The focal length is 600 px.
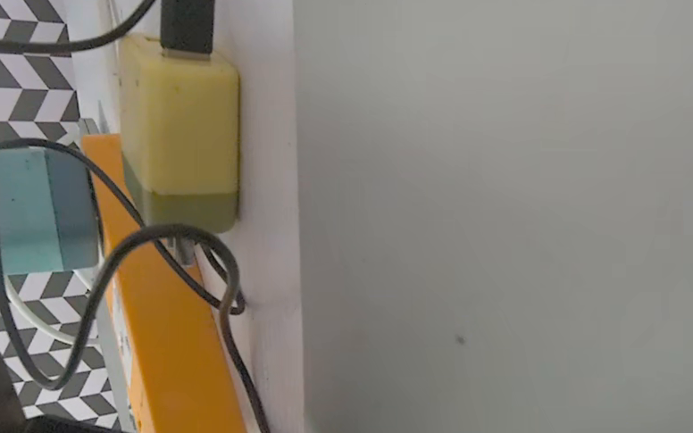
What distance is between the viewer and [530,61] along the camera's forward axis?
0.059 m

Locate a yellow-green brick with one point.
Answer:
(182, 140)

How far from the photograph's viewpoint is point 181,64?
0.517ft

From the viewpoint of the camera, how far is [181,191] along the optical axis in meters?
0.166

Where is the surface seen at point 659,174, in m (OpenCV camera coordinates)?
(0.026, -0.003, 0.052)

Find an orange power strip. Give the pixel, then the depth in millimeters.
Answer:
[168,352], 208 millimeters

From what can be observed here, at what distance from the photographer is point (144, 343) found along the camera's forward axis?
209mm

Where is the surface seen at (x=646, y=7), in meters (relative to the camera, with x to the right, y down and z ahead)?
(0.024, -0.015, 0.051)

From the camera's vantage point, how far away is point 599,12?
2.13 inches

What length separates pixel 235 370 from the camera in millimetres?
199

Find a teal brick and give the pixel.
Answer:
[20, 212]

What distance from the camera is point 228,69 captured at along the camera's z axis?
160mm

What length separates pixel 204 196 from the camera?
16.9cm
